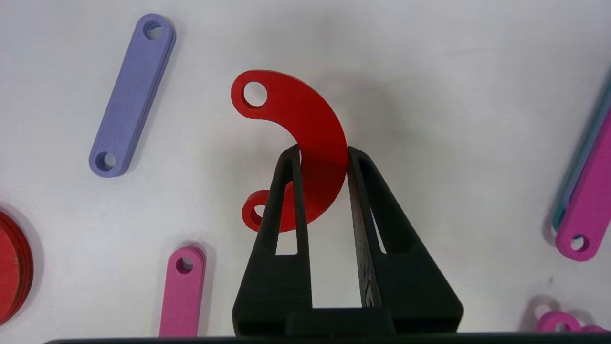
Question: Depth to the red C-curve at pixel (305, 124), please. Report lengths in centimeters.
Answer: It's 12.3 cm away.

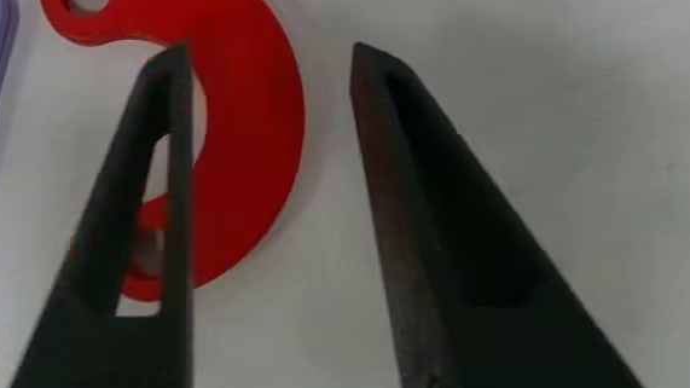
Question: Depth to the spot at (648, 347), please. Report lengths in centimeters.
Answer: It's 15.3 cm away.

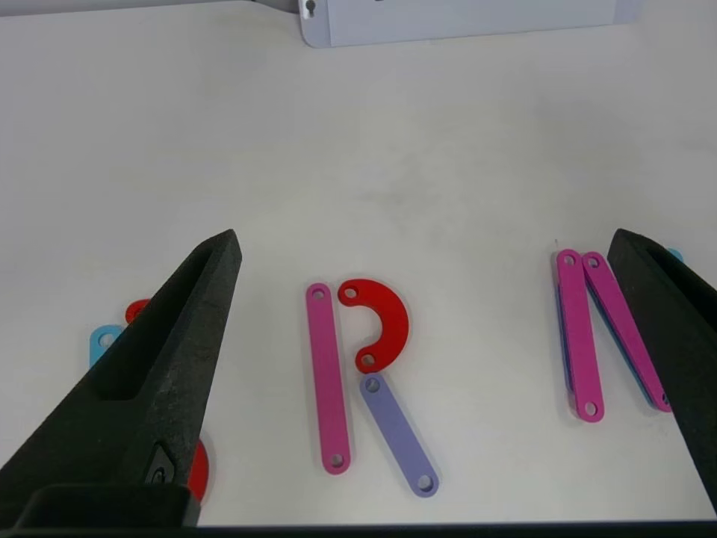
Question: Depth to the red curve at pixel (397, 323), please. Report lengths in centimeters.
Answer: It's 34.6 cm away.

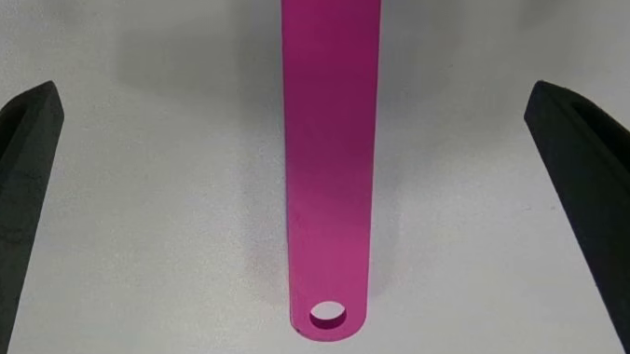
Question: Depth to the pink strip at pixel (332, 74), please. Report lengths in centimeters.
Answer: It's 12.7 cm away.

